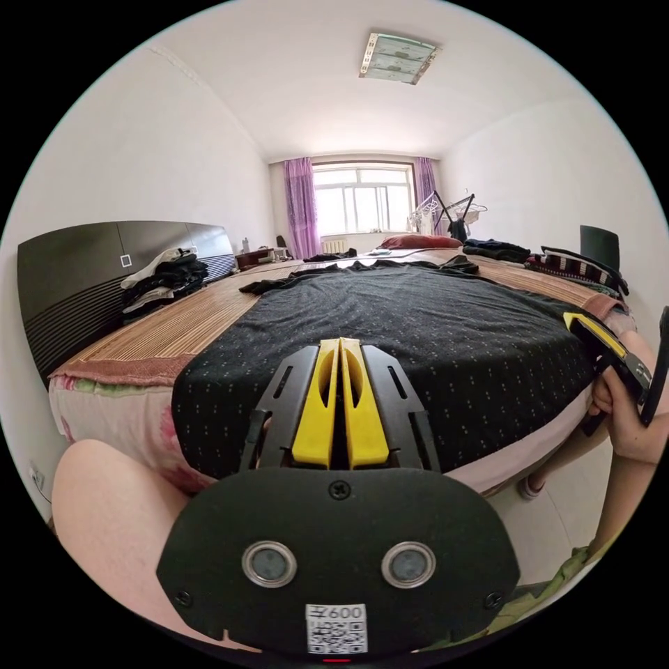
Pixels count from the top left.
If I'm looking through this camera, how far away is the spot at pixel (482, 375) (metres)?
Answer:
The depth is 0.135 m.
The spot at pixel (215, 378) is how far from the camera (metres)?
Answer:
Looks like 0.145 m.
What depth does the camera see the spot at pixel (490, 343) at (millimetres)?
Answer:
It's 158 mm away.
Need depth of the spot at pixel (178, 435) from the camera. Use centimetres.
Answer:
About 12.5 cm from the camera.
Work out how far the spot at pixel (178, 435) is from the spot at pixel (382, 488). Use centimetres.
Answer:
Straight line: 17.6 cm.
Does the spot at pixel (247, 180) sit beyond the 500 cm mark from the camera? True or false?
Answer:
false
